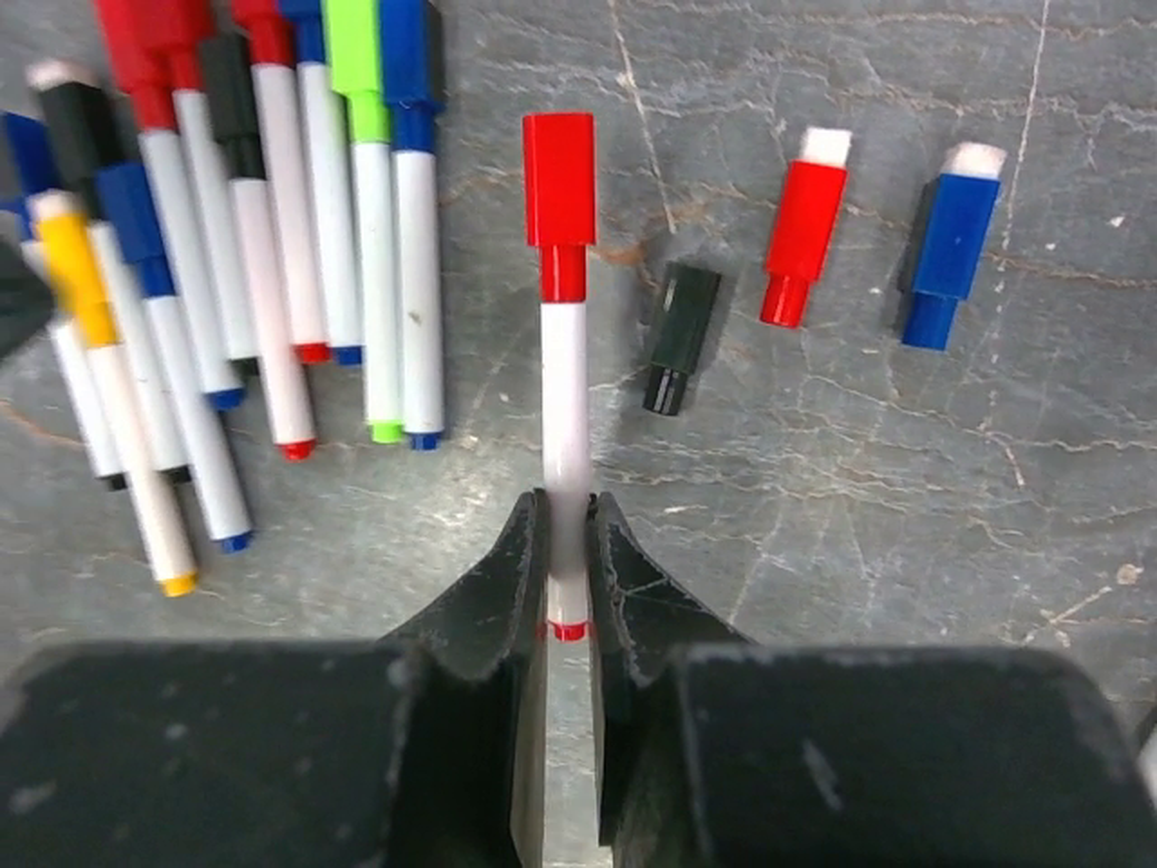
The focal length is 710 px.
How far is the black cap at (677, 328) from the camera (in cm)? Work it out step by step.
True span ≈ 3.3 cm
Edge pixels: (656, 411), (694, 267)
Span in the image = √((694 - 656)² + (411 - 267)²) = 149 px
Distance = focal length · true span / span in the image = 710 · 3.3 / 149 = 15.7 cm
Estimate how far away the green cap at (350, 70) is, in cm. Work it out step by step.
True span ≈ 1.2 cm
Edge pixels: (331, 72), (380, 68)
Span in the image = √((380 - 331)² + (72 - 68)²) = 49 px
Distance = focal length · true span / span in the image = 710 · 1.2 / 49 = 17.4 cm
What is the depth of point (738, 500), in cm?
17.0
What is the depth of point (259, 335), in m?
0.180
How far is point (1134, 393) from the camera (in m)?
0.149
